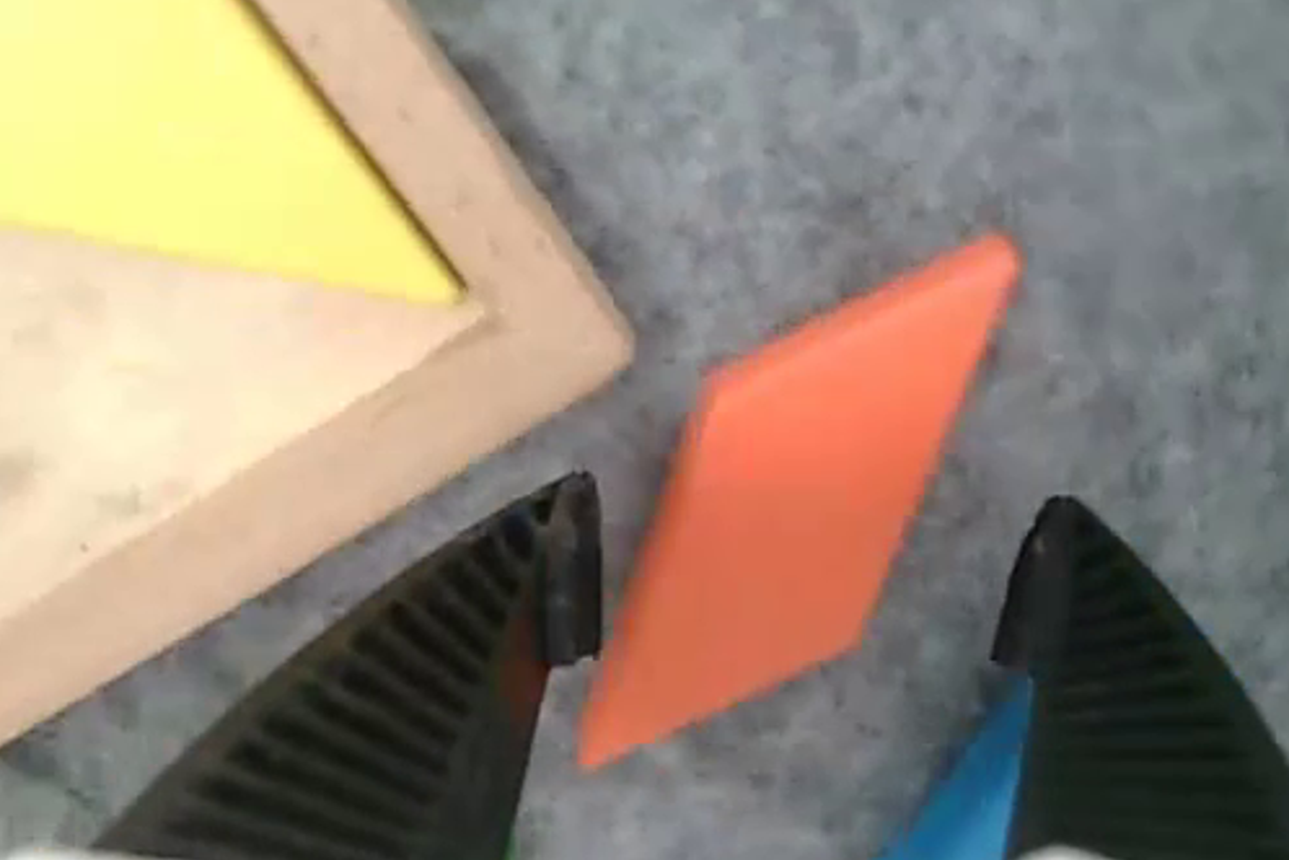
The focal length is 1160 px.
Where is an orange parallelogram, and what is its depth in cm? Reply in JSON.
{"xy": [795, 485], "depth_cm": 12.4}
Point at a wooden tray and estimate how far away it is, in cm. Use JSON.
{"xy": [345, 457], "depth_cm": 11.9}
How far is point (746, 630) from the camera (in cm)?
13.1
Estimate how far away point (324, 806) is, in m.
0.081
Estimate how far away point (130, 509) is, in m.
0.127
